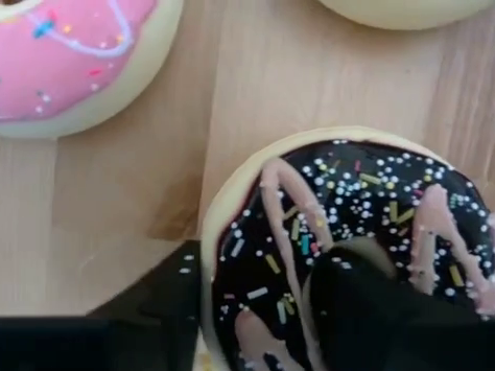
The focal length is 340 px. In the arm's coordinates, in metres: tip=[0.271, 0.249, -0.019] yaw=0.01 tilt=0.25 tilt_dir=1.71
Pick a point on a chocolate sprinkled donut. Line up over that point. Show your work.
Chocolate sprinkled donut: at (356, 240)
Where the gripper would land: (253, 246)
Gap right in the picture ~ 0.021 m
Gap up in the picture ~ 0.010 m
Picture right, in the arm's axes = (cos(yaw), sin(yaw)) = (cos(0.01), sin(0.01)) = (1.000, 0.010)
Picture up, in the arm's axes = (-sin(yaw), cos(yaw)) = (-0.010, 1.000)
Move = gap right * picture right + gap up * picture up = 0.021 * (1.000, 0.010) + 0.010 * (-0.010, 1.000) = (0.021, 0.010) m
Goal = tip + move = (0.271, 0.249) + (0.021, 0.010) = (0.292, 0.259) m
Length of the move = sqrt(0.021**2 + 0.010**2) = 0.023 m
Already lined up (within 0.02 m)? 0.023 >= 0.02, so no
